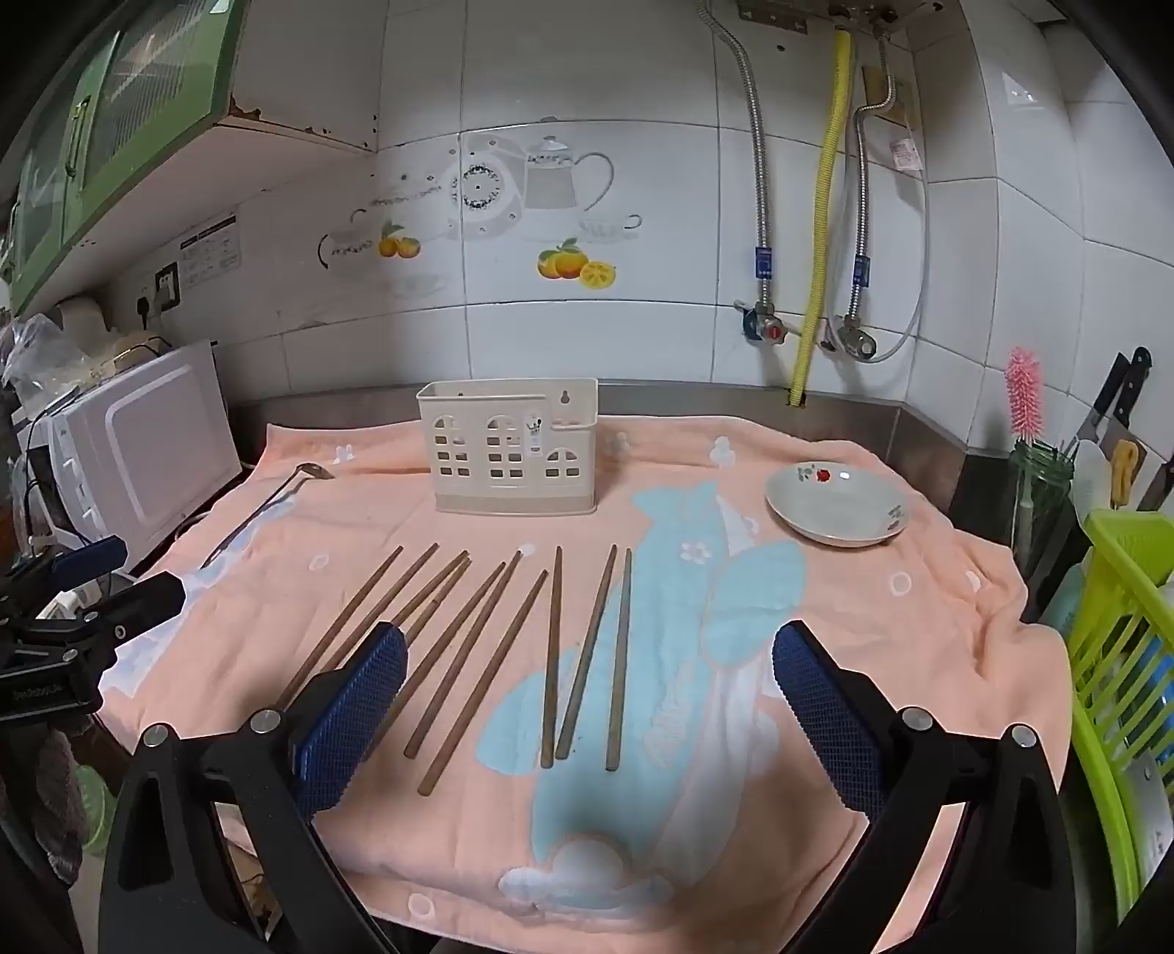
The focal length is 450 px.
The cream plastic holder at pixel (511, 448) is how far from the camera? approximately 47.5 centimetres
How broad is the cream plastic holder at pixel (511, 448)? approximately 18.7 centimetres
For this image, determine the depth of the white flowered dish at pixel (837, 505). approximately 50.5 centimetres
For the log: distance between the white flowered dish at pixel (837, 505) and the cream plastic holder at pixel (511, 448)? approximately 40.0 centimetres
